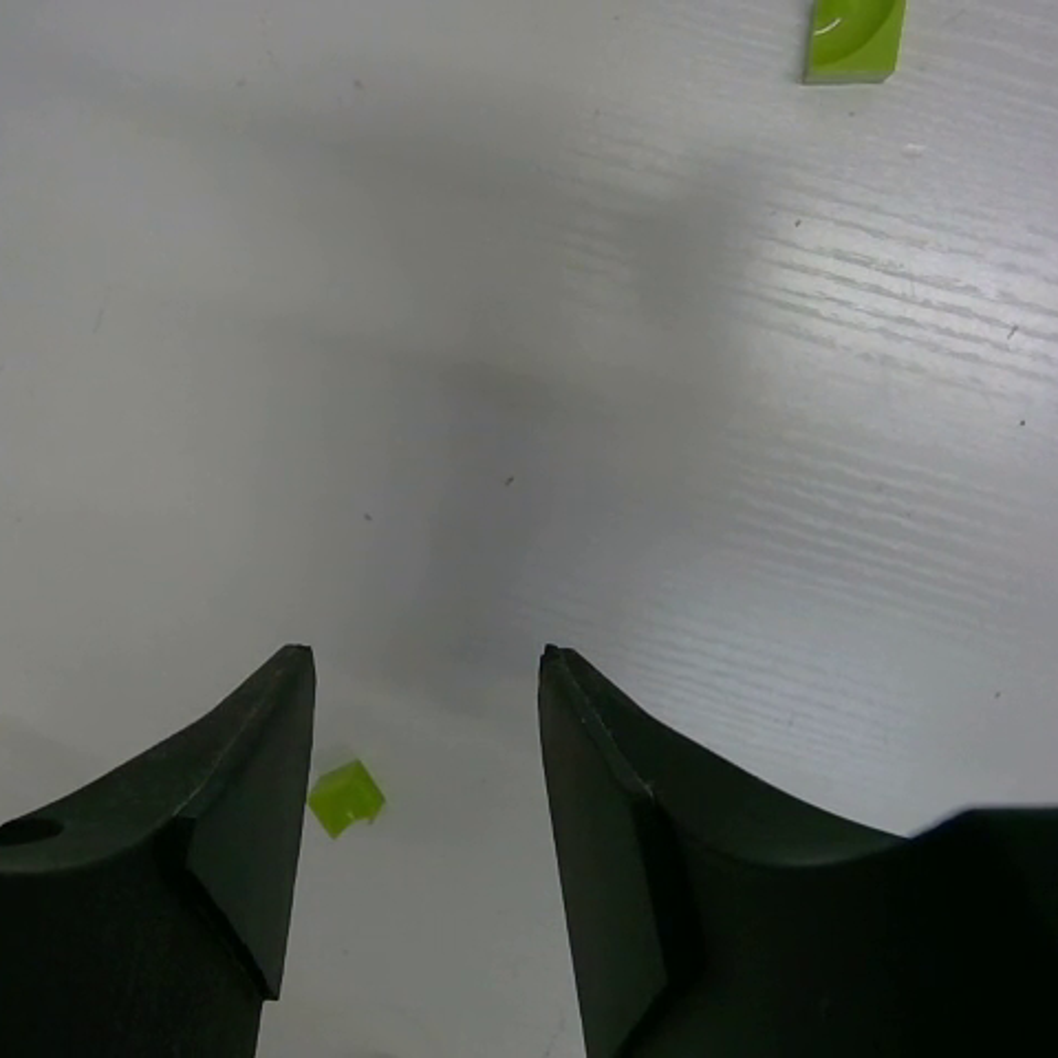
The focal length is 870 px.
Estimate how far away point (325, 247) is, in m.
0.22
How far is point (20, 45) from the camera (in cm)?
22.6
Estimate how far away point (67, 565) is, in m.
0.27
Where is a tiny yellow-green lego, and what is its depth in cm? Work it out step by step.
Pixel: (344, 799)
Edges: (331, 771), (356, 820)
Size in the image = √((356 − 331)² + (820 − 771)²) = 55 px
True size ≈ 1.7 cm
Depth = focal length × true size ÷ size in the image = 870 × 1.7 ÷ 55 = 26.9 cm
